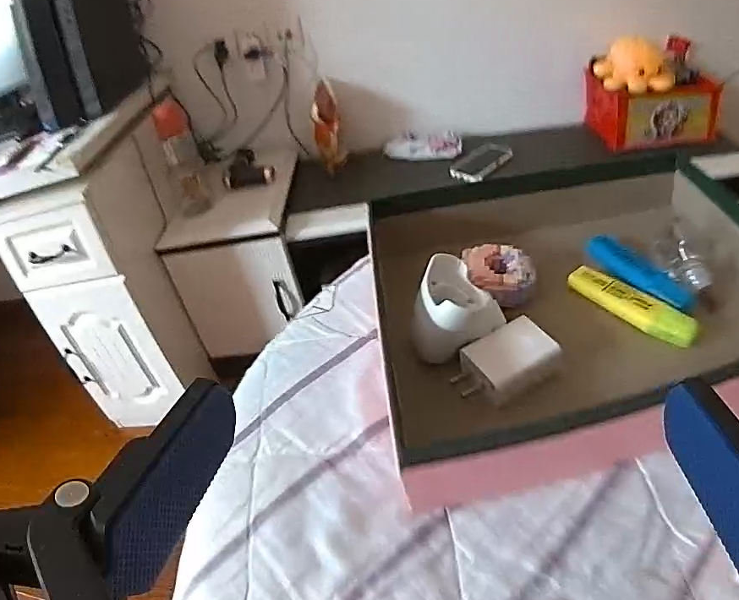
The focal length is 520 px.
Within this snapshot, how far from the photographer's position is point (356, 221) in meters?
1.069

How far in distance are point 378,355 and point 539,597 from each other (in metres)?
0.189

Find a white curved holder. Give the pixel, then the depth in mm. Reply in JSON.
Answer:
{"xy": [448, 307], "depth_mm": 294}

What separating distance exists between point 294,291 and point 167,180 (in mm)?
389

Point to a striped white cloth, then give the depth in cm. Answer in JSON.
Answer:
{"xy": [330, 564], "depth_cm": 23.8}

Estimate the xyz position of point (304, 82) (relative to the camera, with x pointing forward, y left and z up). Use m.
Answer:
(1.213, 0.173, 0.534)

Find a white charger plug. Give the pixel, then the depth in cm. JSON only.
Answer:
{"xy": [513, 359], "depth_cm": 29.2}

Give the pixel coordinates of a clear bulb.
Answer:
(691, 264)

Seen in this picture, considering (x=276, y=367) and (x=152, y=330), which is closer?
(x=276, y=367)

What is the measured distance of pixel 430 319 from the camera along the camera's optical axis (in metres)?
0.304

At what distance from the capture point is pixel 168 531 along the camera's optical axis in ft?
0.275

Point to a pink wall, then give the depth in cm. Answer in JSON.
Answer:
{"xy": [543, 463], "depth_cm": 23.6}

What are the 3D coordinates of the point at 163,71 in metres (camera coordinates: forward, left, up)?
(1.171, 0.547, 0.559)

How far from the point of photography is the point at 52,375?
143.4cm

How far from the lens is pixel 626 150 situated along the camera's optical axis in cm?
111.7

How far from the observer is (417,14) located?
1109 mm

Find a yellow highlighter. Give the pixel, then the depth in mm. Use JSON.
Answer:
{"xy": [632, 304], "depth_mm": 313}

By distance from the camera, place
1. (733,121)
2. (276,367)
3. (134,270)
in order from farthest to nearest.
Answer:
1. (733,121)
2. (134,270)
3. (276,367)

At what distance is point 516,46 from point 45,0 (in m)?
1.107

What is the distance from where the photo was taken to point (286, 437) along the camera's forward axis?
306mm

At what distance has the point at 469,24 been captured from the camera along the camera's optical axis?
1.124 metres

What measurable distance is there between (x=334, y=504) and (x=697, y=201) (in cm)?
36.1

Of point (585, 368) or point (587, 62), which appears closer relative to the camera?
point (585, 368)
